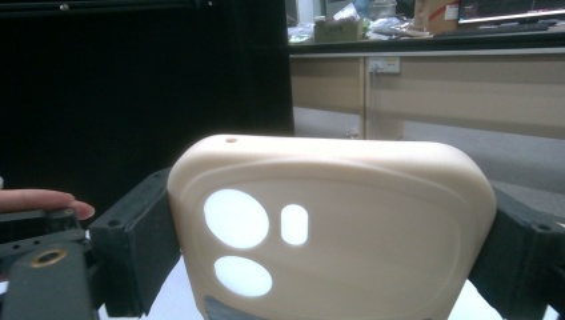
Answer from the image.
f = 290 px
3D distance between the spot at pixel (484, 135) and the spot at pixel (179, 27): 212 cm
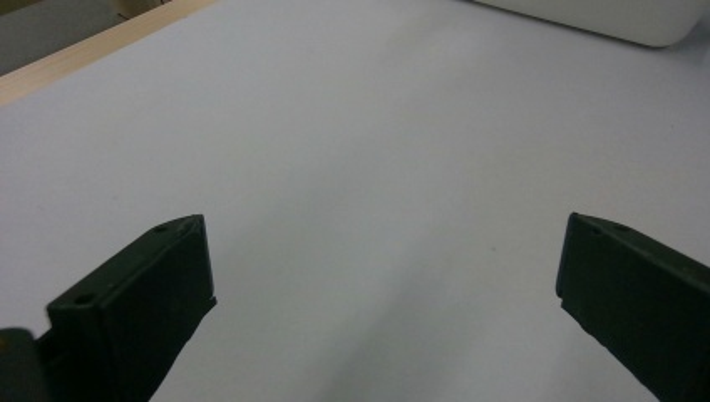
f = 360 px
3D distance between the spot at pixel (74, 180) and the spot at pixel (156, 59): 14 cm
